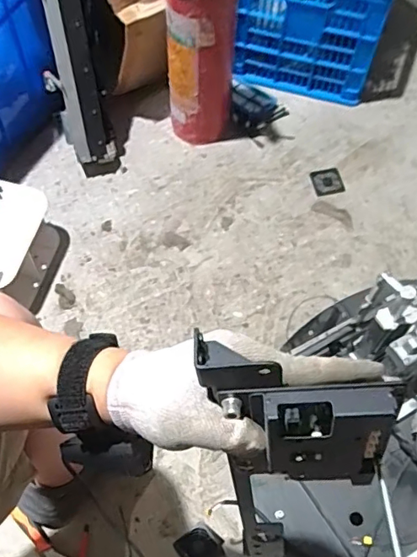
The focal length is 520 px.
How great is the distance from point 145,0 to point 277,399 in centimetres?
108.2

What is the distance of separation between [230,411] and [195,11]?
3.121 feet

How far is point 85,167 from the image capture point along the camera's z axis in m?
1.24

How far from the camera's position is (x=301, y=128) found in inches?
52.95

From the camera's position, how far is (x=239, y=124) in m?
1.32

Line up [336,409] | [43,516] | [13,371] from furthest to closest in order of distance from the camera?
[43,516]
[13,371]
[336,409]

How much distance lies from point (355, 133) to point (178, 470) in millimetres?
897

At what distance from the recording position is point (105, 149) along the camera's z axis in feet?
4.01

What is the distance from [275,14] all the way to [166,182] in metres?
0.42

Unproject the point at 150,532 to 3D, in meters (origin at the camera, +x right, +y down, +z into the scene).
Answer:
(-0.100, 0.437, 0.820)

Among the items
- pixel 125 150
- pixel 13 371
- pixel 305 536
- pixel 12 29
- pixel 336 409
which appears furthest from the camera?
pixel 125 150

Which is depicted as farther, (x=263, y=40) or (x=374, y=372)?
(x=263, y=40)

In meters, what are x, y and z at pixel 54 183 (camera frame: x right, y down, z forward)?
(-0.349, -0.197, 1.240)

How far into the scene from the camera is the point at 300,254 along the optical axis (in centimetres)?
114.9

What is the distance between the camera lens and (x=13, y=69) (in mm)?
1201

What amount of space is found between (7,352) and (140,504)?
0.60 meters

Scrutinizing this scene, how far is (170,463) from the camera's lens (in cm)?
88.6

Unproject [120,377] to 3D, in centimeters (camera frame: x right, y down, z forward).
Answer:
(-5.9, 6.7, 33.7)

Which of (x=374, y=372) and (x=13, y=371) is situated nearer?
(x=374, y=372)

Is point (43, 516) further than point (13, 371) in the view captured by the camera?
Yes

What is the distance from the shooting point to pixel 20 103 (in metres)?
1.29

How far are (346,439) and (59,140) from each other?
1.17 meters

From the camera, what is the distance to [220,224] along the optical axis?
1190 mm
